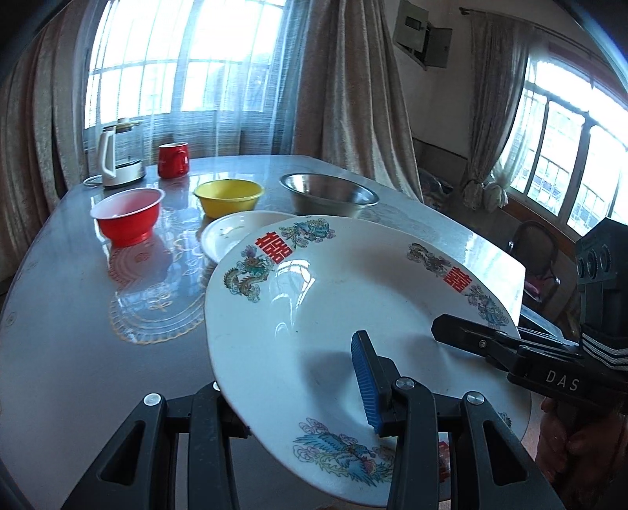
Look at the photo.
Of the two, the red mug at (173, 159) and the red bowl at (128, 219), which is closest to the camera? the red bowl
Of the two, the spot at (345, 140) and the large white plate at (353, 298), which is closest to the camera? the large white plate at (353, 298)
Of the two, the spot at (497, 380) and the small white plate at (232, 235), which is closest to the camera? the spot at (497, 380)
